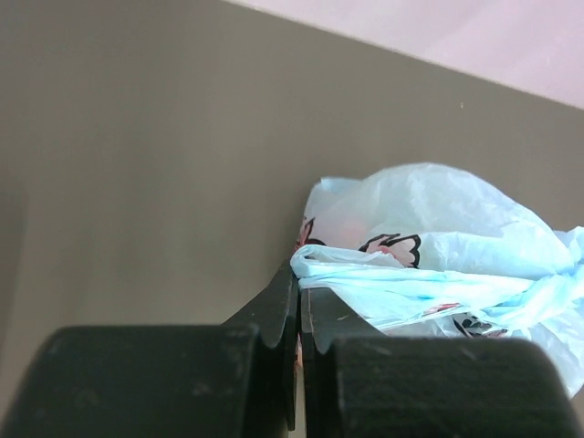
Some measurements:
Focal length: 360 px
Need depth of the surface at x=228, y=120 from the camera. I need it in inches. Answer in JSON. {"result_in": 15.6}
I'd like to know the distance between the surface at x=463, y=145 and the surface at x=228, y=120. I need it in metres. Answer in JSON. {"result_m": 0.346}
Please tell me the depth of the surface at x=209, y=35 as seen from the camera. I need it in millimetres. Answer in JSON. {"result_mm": 416}
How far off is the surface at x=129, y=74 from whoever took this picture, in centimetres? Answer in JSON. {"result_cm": 36.9}
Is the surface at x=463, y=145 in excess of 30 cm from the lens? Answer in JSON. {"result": true}
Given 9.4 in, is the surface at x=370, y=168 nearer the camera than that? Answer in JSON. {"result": false}
